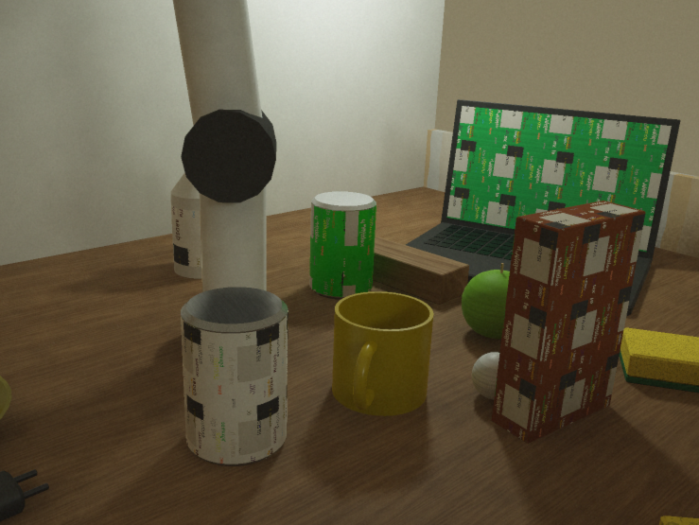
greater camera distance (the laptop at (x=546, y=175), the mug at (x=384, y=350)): laptop
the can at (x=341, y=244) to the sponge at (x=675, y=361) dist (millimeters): 349
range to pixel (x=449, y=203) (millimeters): 1052
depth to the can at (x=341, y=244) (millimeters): 757
